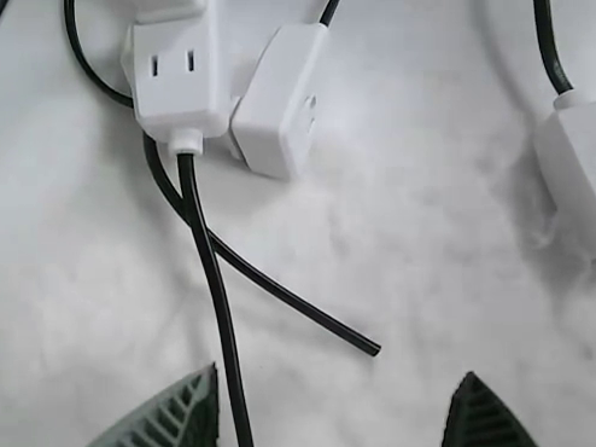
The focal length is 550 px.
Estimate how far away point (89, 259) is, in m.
0.186
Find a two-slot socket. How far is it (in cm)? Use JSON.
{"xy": [190, 53], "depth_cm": 16.5}
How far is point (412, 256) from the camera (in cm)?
18.4
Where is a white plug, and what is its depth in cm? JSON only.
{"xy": [585, 143], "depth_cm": 16.1}
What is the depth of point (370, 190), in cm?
19.0
